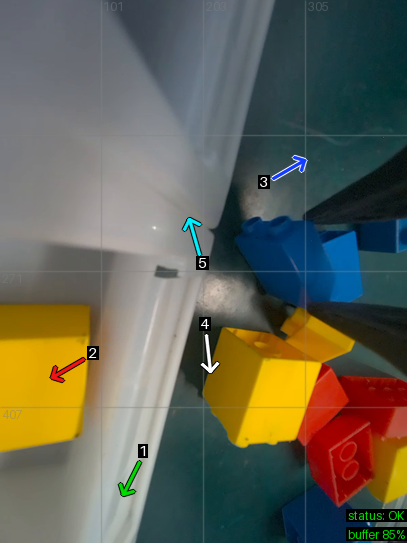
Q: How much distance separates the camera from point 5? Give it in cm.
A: Point 5 is at a depth of 5.6 cm.
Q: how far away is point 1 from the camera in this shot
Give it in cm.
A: From the lens, point 1 is about 7.3 cm away.
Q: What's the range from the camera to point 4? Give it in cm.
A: Relative to the camera, point 4 sits at a depth of 12.0 cm.
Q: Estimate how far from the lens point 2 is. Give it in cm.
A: Measured from the camera, point 2 is 6.2 cm away.
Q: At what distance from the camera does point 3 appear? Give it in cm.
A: In camera coordinates, point 3 has a depth of 12.5 cm.
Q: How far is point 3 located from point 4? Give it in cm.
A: A straight line from point 3 to point 4 would be 12.2 cm long.
